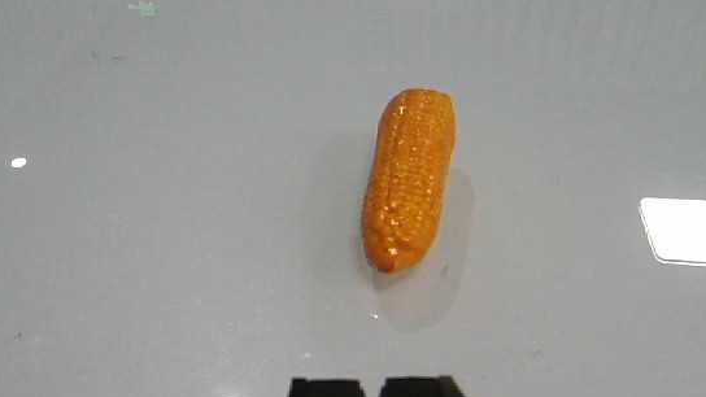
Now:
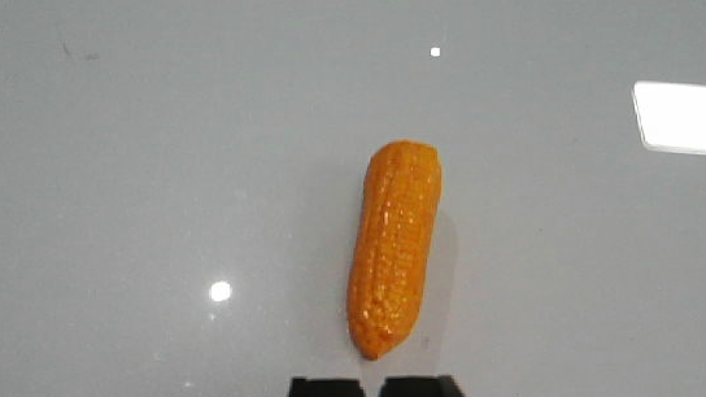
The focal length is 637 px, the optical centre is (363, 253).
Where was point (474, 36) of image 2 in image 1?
[482, 38]
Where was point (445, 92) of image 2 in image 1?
[456, 77]
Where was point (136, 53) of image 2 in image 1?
[157, 53]
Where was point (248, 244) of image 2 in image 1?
[259, 192]
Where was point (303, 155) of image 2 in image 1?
[316, 124]
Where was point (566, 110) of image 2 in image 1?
[577, 89]
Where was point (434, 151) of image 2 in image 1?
[447, 96]
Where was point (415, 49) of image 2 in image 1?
[426, 48]
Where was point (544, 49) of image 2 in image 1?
[551, 46]
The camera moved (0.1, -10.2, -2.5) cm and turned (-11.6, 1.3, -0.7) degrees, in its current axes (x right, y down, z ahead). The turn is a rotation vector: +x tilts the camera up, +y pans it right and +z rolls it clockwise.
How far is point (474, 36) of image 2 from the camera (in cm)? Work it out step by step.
Same point in image 1: (482, 38)
Lens distortion: small
With the camera's turn undone = (482, 38) rotated by (11.6, -1.3, 0.7) degrees = (481, -116)
Parallax in y = -116 − 36 = -152 px
Pixels from centre = -116 − 253 = -369 px
Depth = (focal length × move down − pixels from centre × move ahead) ÷ parallax = (637 × (-10.2) − (-369) × (-2.5)) ÷ (-152) = (-6497.4 − 922.5) ÷ (-152) = -7419.9 ÷ (-152) = 48.8 cm
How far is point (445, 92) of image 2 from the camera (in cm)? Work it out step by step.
Same point in image 1: (456, 77)
Lens distortion: small
With the camera's turn undone = (456, 77) rotated by (11.6, -1.3, 0.7) degrees = (451, -70)
Parallax in y = -70 − 92 = -162 px
Pixels from centre = -70 − 253 = -323 px
Depth = (focal length × move down − pixels from centre × move ahead) ÷ parallax = (637 × (-10.2) − (-323) × (-2.5)) ÷ (-162) = (-6497.4 − 807.5) ÷ (-162) = -7304.9 ÷ (-162) = 45.1 cm
